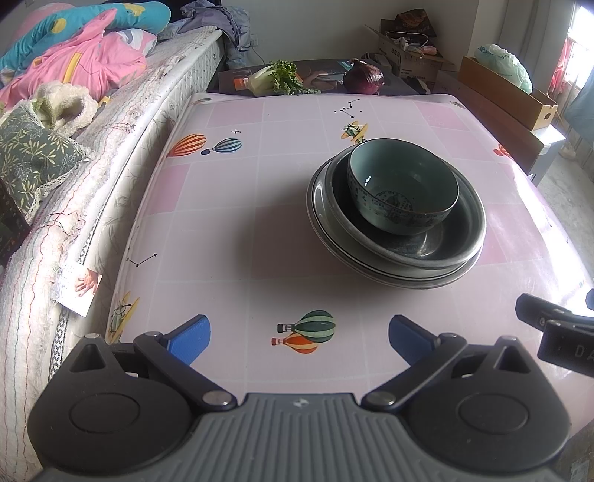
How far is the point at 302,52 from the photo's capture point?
4.915 ft

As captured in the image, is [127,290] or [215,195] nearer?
[127,290]

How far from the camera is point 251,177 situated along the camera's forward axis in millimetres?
352

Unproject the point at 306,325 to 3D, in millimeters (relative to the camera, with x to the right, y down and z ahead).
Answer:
(6, 64, 242)

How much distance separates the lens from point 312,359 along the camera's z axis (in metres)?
0.23

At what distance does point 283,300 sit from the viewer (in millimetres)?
256

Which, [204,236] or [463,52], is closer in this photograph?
[204,236]

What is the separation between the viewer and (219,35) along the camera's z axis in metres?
0.99

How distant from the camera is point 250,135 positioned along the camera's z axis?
16.15 inches

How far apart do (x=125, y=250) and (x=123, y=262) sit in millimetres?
20

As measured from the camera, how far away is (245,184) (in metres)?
0.34

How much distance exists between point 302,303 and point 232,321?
6.7 centimetres

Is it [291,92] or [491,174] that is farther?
[291,92]

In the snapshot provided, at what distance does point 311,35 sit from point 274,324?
6.194ft

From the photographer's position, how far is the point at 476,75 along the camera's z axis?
29.03 inches

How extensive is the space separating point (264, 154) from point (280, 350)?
0.28 m

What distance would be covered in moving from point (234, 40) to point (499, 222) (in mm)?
1504

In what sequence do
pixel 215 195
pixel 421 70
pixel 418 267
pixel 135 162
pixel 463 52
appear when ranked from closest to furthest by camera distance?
pixel 418 267 → pixel 215 195 → pixel 135 162 → pixel 463 52 → pixel 421 70

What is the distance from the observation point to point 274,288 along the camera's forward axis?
26.3 centimetres

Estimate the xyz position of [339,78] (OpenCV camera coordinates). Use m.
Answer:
(0.115, -0.504, 0.677)

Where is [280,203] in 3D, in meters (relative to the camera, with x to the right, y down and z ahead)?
(-0.023, -0.059, 0.324)

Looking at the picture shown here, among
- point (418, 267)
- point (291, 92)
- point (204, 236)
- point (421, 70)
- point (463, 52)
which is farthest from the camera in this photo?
point (421, 70)

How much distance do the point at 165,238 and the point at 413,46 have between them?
5.523 ft
